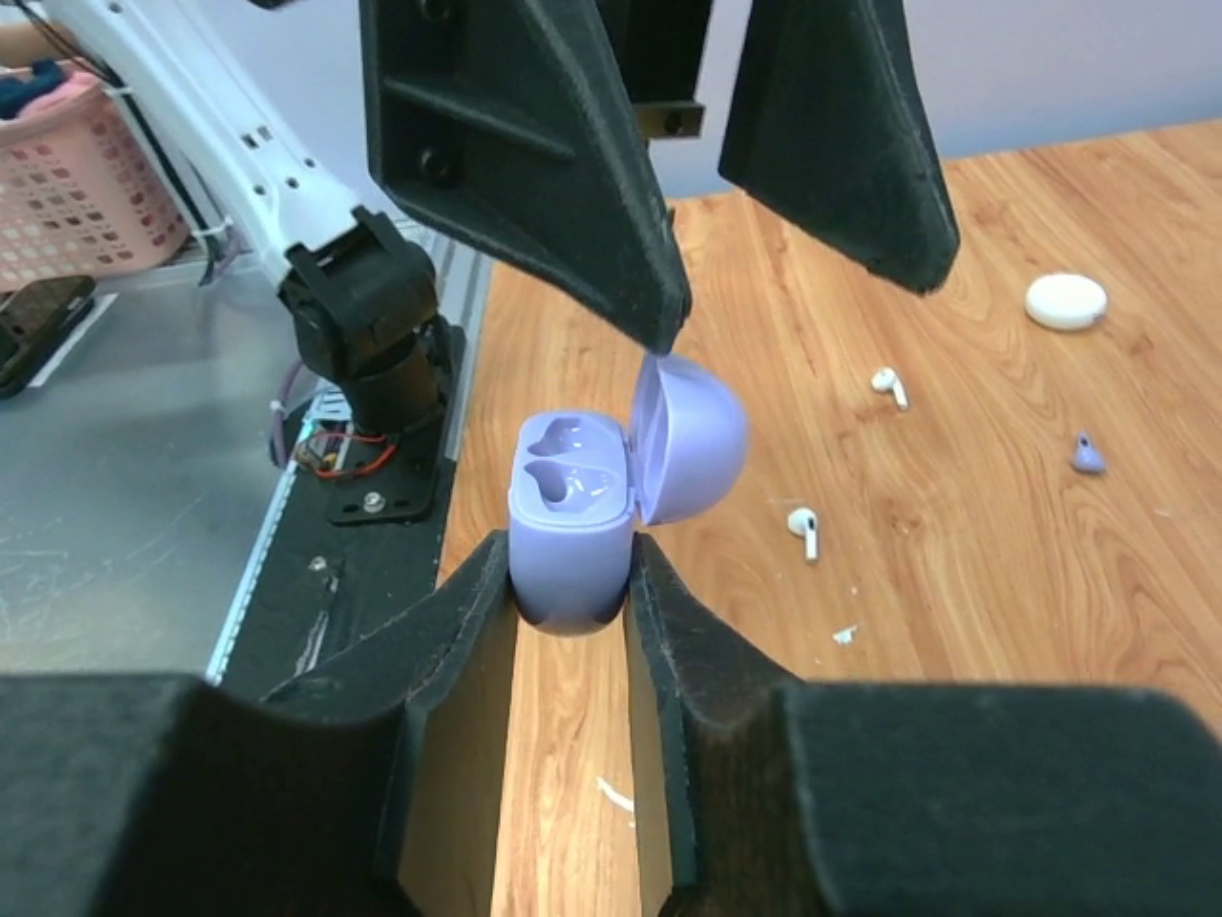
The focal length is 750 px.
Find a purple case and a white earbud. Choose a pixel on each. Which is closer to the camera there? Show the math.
Purple case: pixel (583, 478), depth ≈ 12.1 cm
White earbud: pixel (804, 524), depth ≈ 41.9 cm
Comparison: 12.1 < 41.9
Closer to the camera: purple case
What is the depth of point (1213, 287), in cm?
51.6
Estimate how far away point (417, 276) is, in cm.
45.1
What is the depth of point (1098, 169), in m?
0.642
